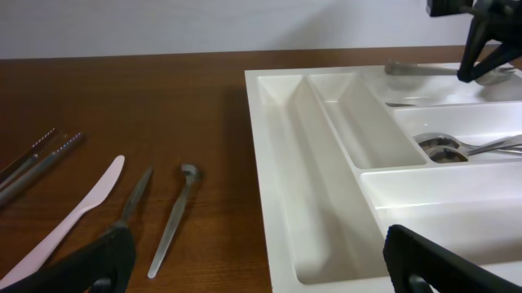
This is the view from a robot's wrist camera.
Question: How far is the fork located at x=416, y=70 from the end of the gripper fingers? Roughly is fine.
Answer: 412 millimeters

